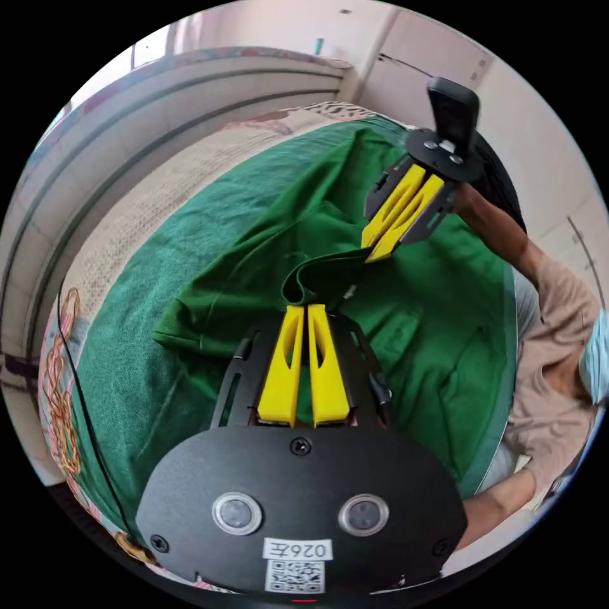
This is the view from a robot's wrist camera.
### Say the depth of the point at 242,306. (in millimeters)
roughly 166 millimeters

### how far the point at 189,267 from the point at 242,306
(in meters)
roughly 0.079 meters

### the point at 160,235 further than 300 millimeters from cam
no

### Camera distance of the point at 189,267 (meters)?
roughly 0.168 meters

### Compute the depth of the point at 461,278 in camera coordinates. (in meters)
roughly 0.249 meters

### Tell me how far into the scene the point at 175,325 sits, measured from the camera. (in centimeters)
roughly 14.0 centimeters

